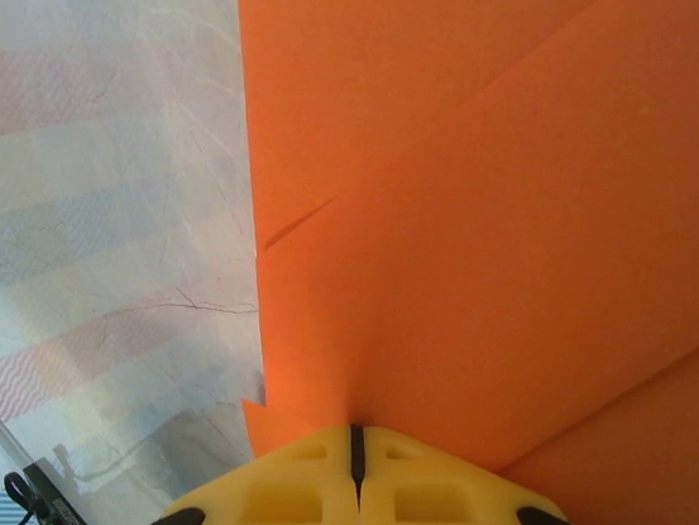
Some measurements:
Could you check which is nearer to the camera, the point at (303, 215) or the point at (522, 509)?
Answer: the point at (522, 509)
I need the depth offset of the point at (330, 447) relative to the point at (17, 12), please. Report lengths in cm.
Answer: -4.9 centimeters
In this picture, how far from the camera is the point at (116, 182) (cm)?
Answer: 12.7 centimeters
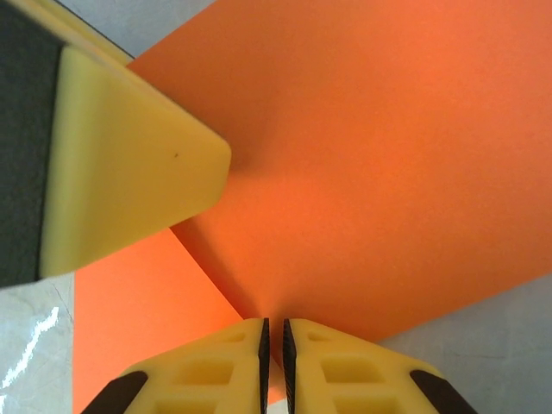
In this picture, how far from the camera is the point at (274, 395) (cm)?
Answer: 9.3 centimeters
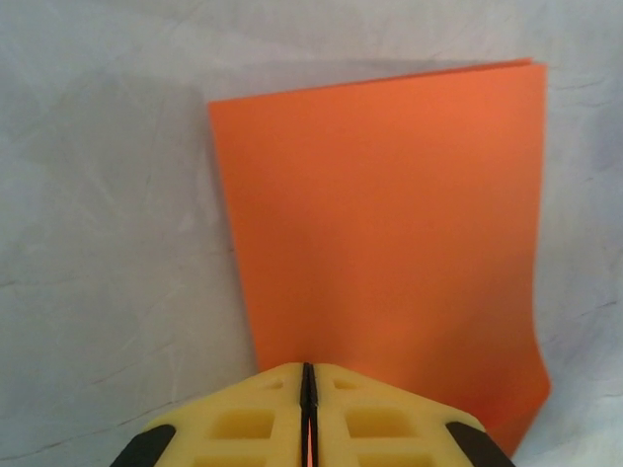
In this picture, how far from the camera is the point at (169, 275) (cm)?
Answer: 7.9 centimeters
